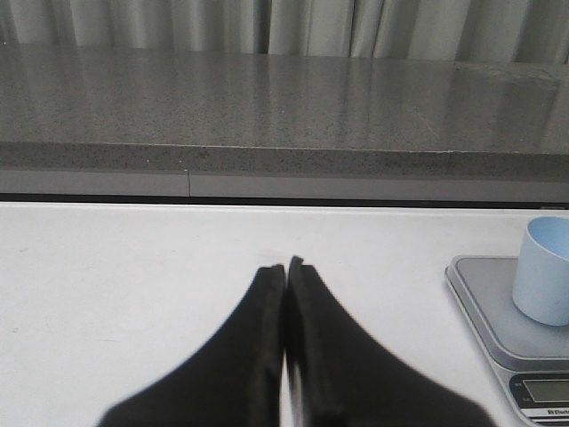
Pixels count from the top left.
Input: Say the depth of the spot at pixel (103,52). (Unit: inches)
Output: 41.8 in or so.
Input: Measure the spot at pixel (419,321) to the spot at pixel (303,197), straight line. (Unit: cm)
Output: The distance is about 26.2 cm.
